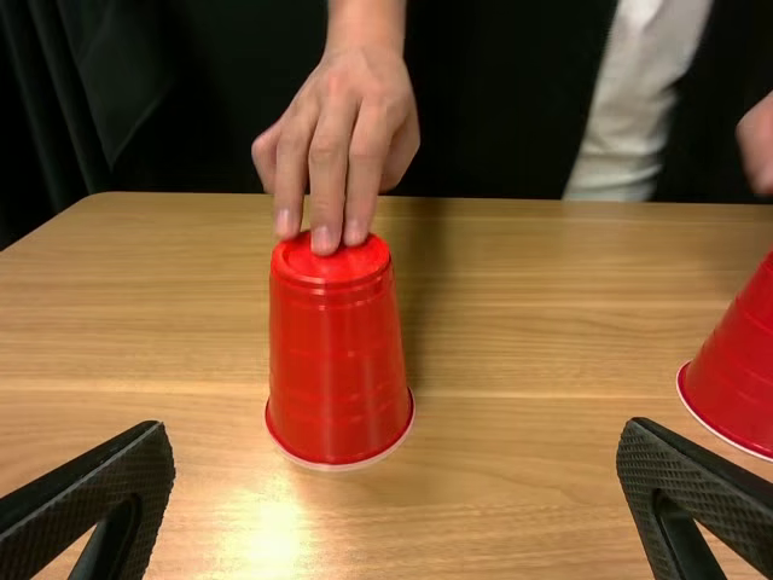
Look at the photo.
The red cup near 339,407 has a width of 71 millimetres.
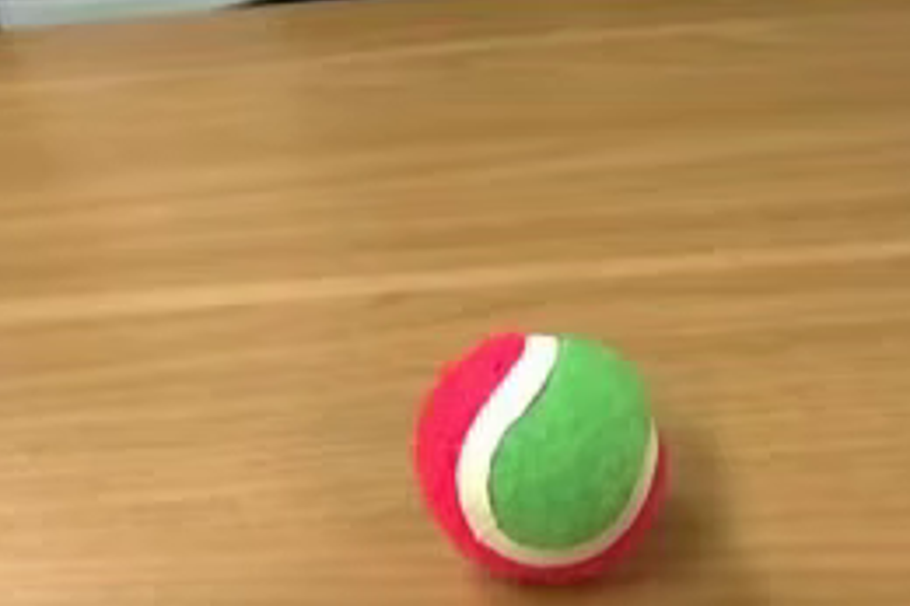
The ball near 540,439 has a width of 62 millimetres.
